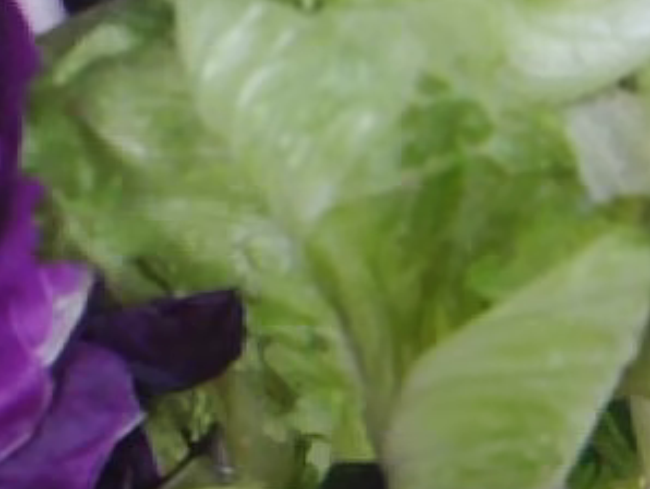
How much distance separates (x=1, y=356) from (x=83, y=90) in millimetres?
43

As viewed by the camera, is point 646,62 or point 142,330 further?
point 142,330

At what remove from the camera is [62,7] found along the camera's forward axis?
150 mm

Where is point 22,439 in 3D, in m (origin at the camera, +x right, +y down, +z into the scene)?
(-0.045, 0.029, 0.163)

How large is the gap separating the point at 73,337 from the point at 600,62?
0.09m

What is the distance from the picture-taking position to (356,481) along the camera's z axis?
0.11 meters

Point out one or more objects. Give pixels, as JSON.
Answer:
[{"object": "pale green lettuce leaf", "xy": [522, 389]}]

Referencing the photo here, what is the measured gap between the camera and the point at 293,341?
0.14m

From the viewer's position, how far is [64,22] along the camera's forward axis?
149 millimetres

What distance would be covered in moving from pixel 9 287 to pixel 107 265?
15 mm

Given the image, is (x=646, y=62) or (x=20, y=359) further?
(x=20, y=359)

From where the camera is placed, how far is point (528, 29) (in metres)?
0.13

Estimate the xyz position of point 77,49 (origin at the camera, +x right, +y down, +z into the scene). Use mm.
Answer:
(-33, -26, 146)

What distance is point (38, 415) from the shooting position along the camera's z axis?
0.531 feet

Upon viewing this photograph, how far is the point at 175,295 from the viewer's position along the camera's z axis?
15.6cm

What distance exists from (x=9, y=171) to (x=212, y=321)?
38 mm

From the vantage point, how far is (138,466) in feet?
0.57
